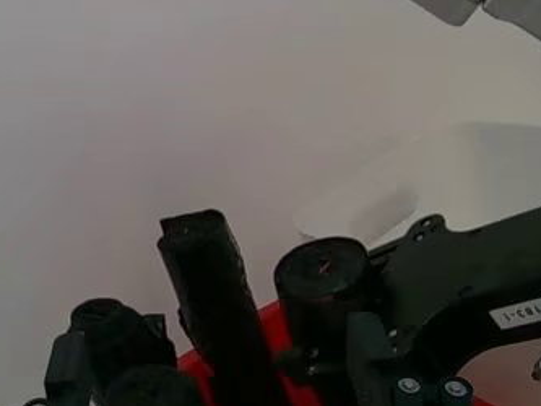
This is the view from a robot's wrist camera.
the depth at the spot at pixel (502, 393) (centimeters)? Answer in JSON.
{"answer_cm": 37.5}

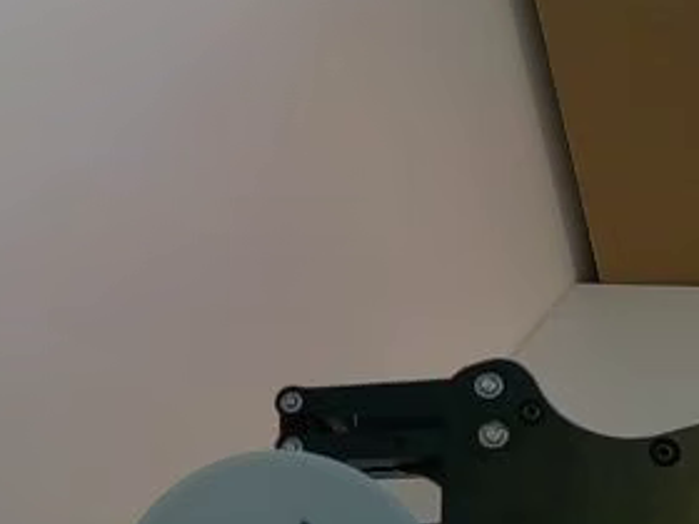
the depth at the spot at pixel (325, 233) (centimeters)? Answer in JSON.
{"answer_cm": 67.3}

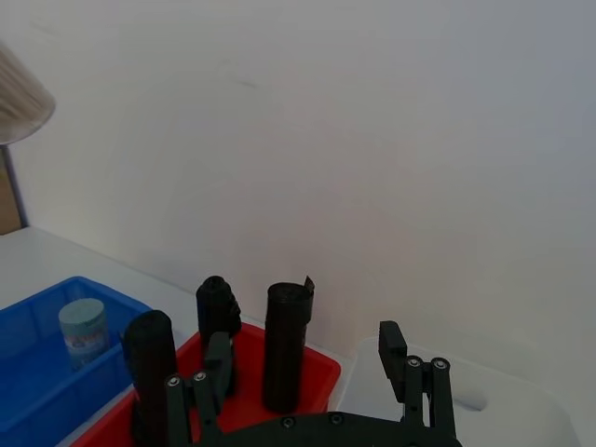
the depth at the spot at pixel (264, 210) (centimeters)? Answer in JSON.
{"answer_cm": 49.7}

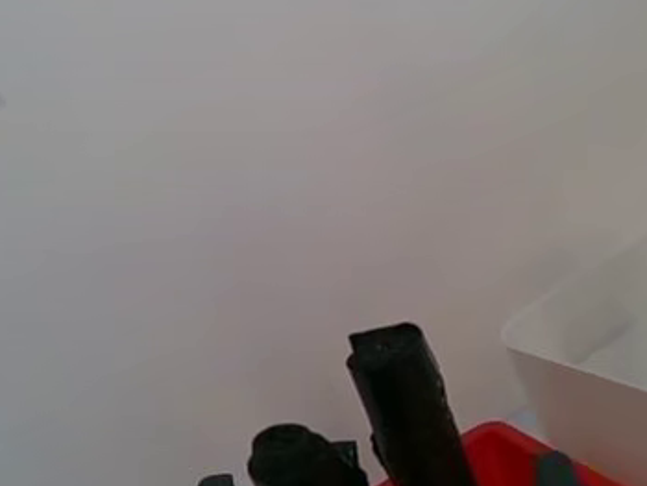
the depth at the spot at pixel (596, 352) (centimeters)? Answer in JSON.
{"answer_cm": 49.9}

